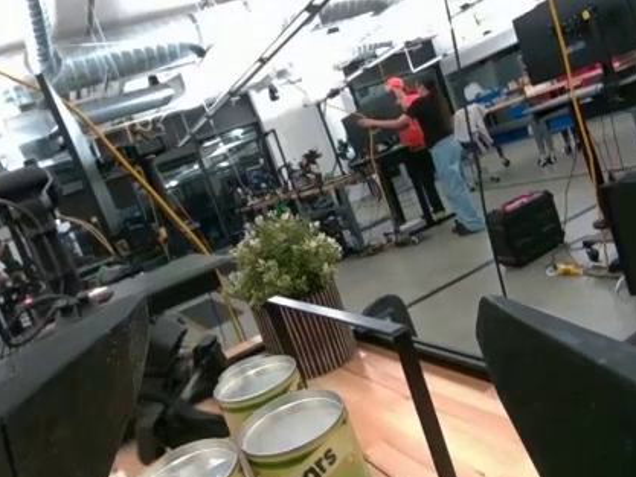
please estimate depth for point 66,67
Approximately 3.92 m.
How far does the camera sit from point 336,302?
Approximately 0.73 m.
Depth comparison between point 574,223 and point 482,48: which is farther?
Point 482,48.
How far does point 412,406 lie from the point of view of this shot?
Approximately 0.55 m.
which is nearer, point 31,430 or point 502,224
Point 31,430.
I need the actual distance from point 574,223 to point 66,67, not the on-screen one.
Approximately 4.13 m.
